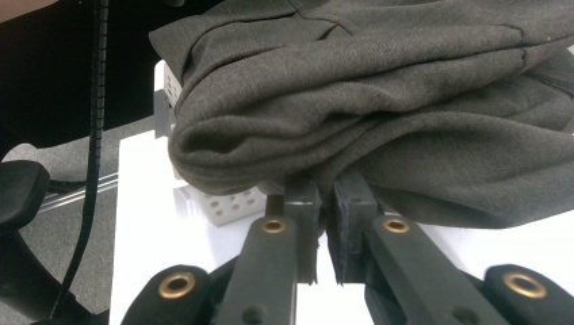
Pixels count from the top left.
Query: Taking 16 centimetres as the threshold, is the surface at (27, 294) beyond it from the camera? True or false?
Result: true
Query: Taking 4 centimetres as the threshold, is the surface at (385, 161) beyond it from the camera? True or false?
Result: true
Query: Taking 5 centimetres as the threshold, is the surface at (505, 49) beyond it from the camera? True or false?
Result: true
Query: Taking 4.3 centimetres as the threshold, is the garment at (378, 102) beyond it from the camera? True or false?
Result: true
Query: Taking 60 centimetres as the threshold, is the surface at (29, 113) beyond it from the camera? True or false?
Result: true
Query: Taking 4 centimetres as the threshold, is the surface at (326, 156) beyond it from the camera? True or false?
Result: true
Query: Can you tell how far the surface at (50, 264) is from the camera? No need to be exact. Say it as you would aloud.
Result: one hundred seven centimetres
Query: how far apart the surface at (505, 49) and the garment at (378, 102)
No need to be exact. Say it as you would aloud.
Result: four centimetres
